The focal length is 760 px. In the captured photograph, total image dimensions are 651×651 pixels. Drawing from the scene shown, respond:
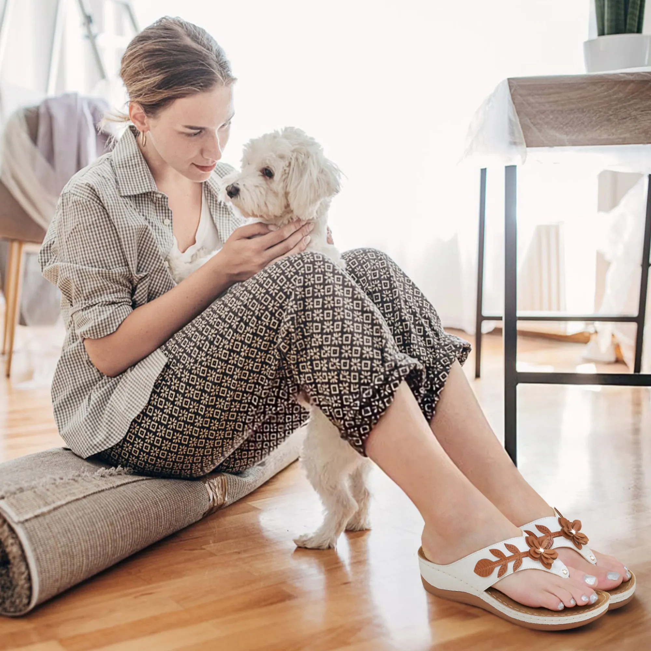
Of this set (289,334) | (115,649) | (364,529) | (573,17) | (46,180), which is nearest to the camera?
(115,649)

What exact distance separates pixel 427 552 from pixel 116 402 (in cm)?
51

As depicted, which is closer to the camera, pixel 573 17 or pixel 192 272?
pixel 192 272

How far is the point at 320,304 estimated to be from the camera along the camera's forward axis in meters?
0.99

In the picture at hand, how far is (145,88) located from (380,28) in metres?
2.98

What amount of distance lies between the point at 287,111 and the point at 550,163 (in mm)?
2601

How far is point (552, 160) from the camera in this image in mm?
1604

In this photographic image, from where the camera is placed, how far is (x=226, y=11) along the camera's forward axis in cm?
410

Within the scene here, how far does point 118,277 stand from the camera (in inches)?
46.6

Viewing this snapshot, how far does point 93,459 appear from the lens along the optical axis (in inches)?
48.9

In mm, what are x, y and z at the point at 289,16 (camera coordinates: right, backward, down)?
(-188, -4023, -1631)

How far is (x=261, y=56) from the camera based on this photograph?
4.05 metres

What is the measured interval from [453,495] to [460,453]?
15 centimetres

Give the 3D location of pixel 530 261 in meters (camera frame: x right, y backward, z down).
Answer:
(1.01, -3.74, -0.31)

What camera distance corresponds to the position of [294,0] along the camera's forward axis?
4016 millimetres

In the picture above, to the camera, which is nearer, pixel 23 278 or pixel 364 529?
pixel 364 529

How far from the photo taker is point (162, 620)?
0.92 m

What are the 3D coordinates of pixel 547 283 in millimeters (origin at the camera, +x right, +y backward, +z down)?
(1074, -3691, -204)

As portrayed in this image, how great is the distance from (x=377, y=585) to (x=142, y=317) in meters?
0.52

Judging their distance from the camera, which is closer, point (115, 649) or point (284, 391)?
point (115, 649)

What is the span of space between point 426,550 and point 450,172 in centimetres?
313

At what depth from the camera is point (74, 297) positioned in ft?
3.90

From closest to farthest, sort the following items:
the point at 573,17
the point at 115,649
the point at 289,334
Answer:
the point at 115,649 → the point at 289,334 → the point at 573,17
